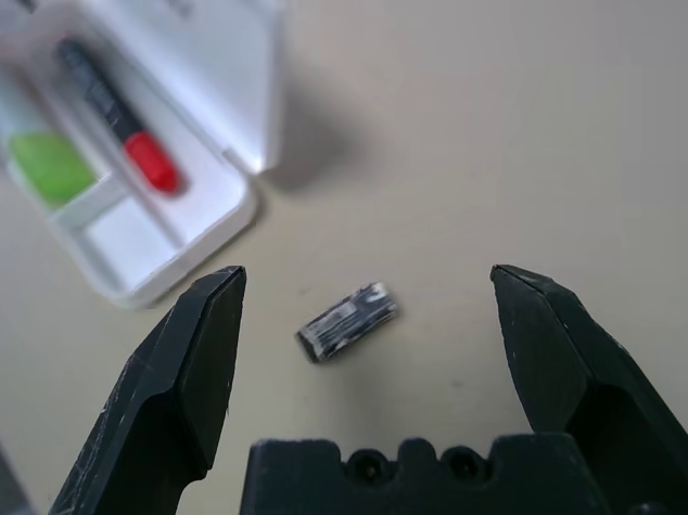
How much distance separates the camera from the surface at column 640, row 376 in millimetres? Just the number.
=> 77
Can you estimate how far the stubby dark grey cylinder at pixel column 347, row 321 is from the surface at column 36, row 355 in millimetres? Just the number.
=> 145
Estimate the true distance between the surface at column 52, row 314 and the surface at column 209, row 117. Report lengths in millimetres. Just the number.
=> 122
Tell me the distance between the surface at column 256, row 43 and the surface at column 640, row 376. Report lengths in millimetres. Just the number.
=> 152
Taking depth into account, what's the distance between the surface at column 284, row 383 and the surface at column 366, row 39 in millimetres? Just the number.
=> 195
